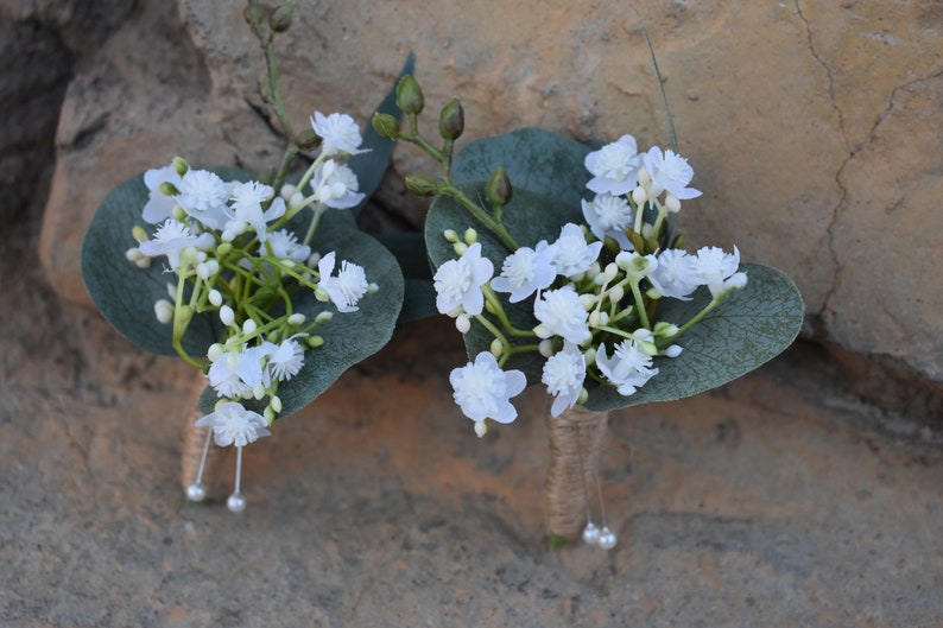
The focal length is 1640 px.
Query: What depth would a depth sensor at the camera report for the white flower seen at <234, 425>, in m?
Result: 0.442
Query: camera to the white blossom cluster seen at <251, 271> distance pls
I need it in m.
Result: 0.466
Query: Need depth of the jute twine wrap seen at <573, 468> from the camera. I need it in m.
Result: 0.486
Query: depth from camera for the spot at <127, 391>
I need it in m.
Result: 0.553
